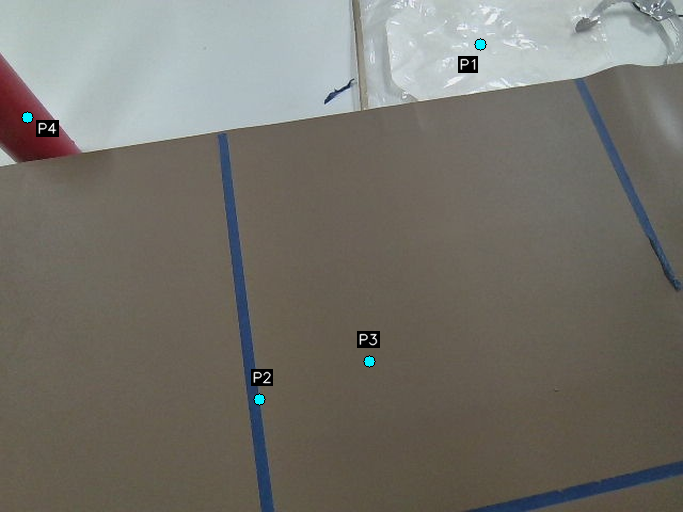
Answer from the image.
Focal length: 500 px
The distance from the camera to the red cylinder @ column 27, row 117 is 19.7in.
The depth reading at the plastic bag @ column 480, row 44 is 27.9in.
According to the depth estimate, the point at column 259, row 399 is 16.8in from the camera.
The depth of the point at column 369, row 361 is 17.3in.
